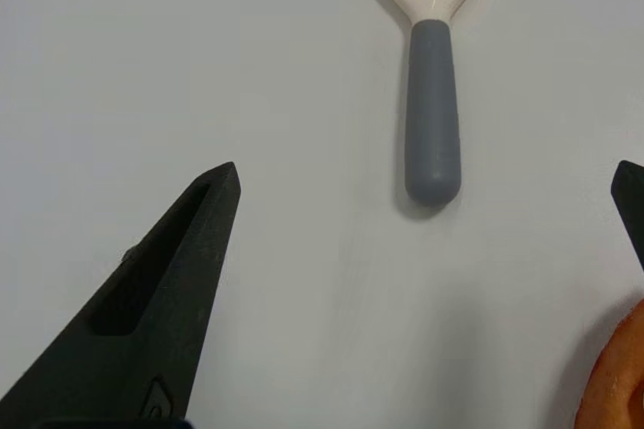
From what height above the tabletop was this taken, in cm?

It's 21.5 cm up.

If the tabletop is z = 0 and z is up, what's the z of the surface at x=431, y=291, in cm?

It's 0.0 cm up.

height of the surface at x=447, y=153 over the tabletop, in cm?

It's 2.1 cm up.

